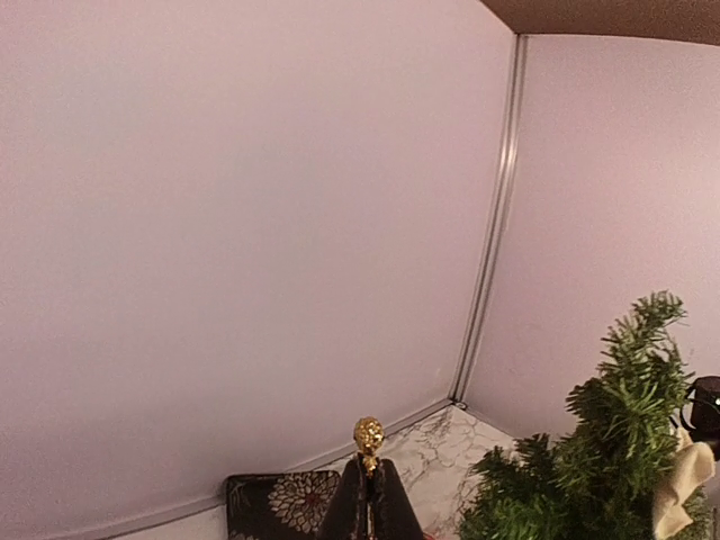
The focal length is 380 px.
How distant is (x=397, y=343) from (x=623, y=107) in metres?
0.70

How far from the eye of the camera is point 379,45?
0.52 meters

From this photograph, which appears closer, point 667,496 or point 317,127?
point 667,496

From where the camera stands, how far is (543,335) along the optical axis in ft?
2.64

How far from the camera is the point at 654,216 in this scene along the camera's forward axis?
0.60 meters

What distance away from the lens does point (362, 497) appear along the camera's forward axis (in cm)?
7.3

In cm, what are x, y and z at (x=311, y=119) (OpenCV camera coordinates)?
(-7.6, -21.4, 48.3)

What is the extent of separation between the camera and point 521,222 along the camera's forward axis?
831 millimetres

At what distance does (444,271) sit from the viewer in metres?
0.79

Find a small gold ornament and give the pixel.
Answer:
[368, 434]

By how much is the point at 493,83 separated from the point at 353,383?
707 millimetres

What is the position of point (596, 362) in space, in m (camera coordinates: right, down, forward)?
(0.500, 0.186, 0.710)

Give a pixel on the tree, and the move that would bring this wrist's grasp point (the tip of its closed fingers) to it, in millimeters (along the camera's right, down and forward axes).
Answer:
(608, 450), offset (157, 60, 104)

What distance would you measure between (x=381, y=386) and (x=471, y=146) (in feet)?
1.74

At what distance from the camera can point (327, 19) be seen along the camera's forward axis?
448 mm

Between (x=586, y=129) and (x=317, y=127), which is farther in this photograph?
(x=586, y=129)

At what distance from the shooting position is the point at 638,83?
584 mm

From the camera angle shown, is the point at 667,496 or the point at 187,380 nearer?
the point at 667,496

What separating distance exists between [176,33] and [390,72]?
34.1cm
